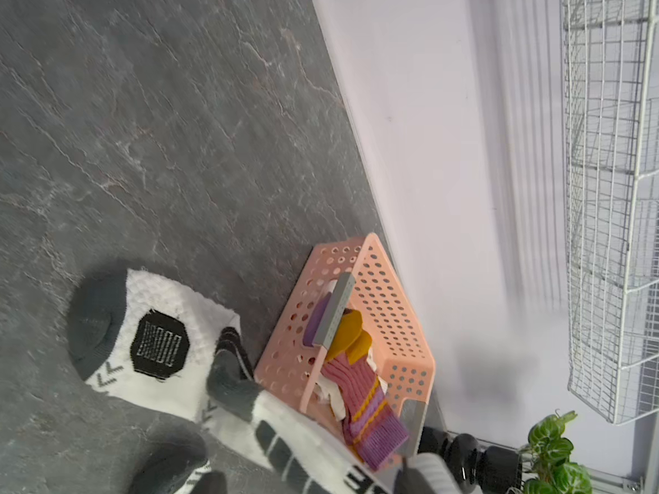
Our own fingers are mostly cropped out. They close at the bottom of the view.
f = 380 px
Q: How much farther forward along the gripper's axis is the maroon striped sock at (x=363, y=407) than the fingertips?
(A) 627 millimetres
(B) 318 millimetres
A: B
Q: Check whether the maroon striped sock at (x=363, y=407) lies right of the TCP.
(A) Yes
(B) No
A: A
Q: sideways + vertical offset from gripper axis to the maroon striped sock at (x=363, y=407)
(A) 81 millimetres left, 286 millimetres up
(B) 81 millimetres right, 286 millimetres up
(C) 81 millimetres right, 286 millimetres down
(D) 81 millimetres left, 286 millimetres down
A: C
